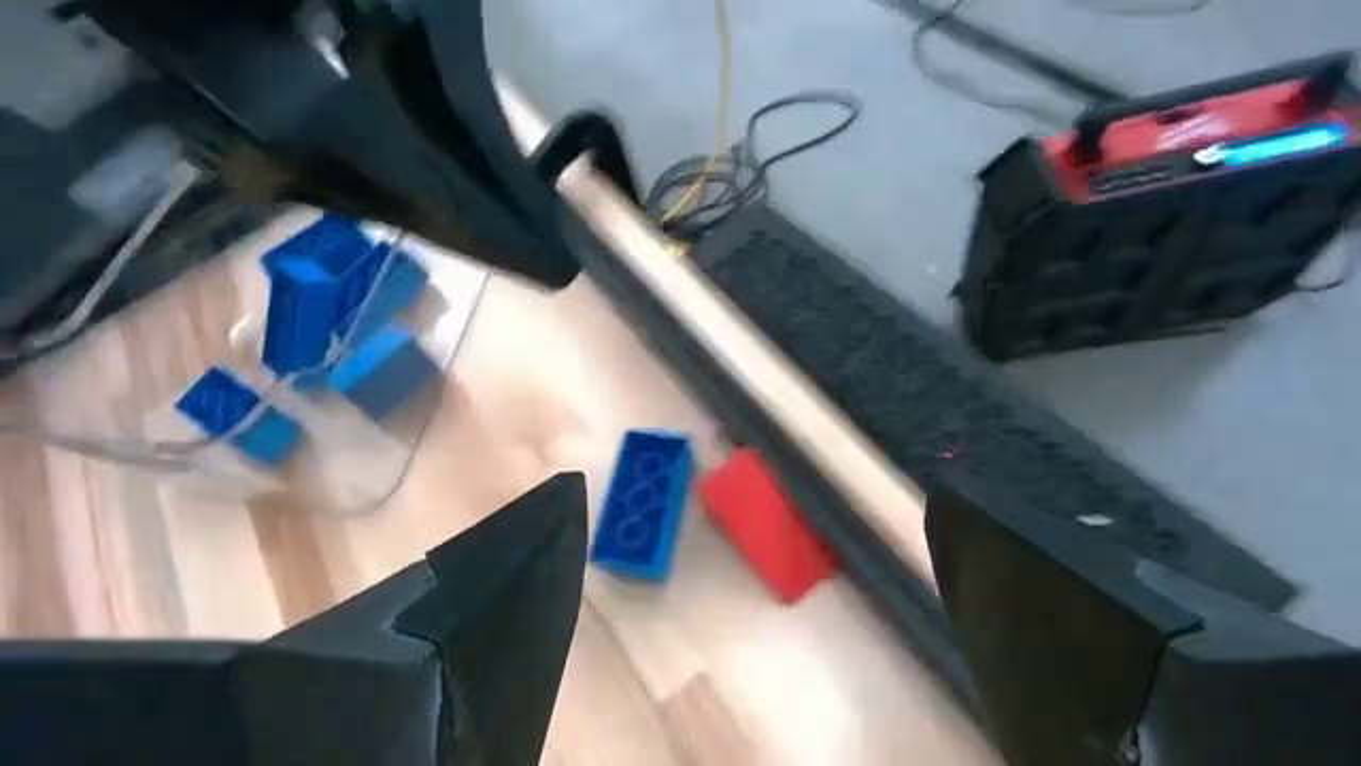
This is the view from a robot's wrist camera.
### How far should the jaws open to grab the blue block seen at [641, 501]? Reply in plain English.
The blue block seen at [641, 501] is roughly 36 mm across.

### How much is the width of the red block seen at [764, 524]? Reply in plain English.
The physical width of the red block seen at [764, 524] comes out to 31 mm.

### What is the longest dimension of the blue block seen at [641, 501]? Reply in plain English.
Lengthwise, the blue block seen at [641, 501] comes in at around 68 mm.

